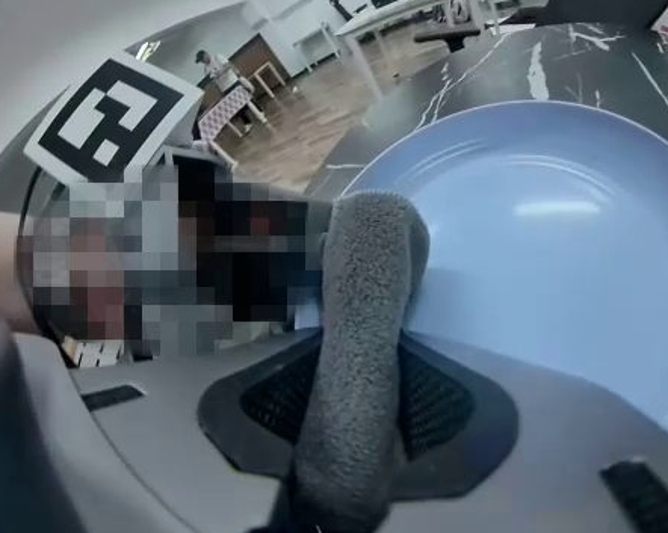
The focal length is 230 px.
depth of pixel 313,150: 1.921 metres
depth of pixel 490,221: 0.122 metres
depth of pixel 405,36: 2.398 metres
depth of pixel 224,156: 2.806 metres
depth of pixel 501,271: 0.110 metres
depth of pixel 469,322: 0.111 metres
